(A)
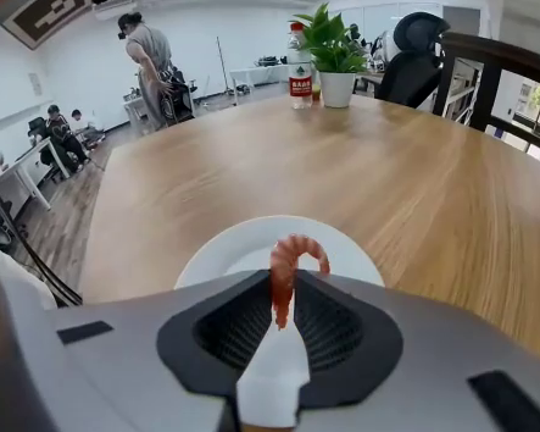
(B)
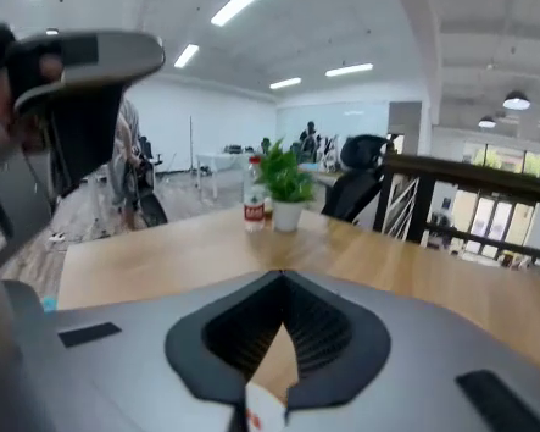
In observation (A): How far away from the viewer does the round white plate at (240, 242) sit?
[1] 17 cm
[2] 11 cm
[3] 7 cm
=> 1
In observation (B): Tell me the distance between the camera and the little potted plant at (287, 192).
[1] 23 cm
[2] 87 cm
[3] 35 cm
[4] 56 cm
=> 4
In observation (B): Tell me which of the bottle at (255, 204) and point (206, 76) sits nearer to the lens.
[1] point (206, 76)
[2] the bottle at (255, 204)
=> 2
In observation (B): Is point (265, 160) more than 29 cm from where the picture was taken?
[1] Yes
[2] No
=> 1
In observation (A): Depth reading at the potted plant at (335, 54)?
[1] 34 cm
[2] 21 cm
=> 1
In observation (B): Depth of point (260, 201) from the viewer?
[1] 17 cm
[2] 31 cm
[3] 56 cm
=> 3
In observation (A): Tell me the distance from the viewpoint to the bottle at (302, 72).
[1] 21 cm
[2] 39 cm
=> 2
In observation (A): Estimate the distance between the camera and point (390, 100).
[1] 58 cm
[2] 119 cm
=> 1
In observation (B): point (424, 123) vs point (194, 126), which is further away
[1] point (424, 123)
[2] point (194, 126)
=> 2
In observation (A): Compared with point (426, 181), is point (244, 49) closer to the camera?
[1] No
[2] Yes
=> 1
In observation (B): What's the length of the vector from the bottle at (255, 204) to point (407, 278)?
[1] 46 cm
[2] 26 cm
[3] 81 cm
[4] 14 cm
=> 1
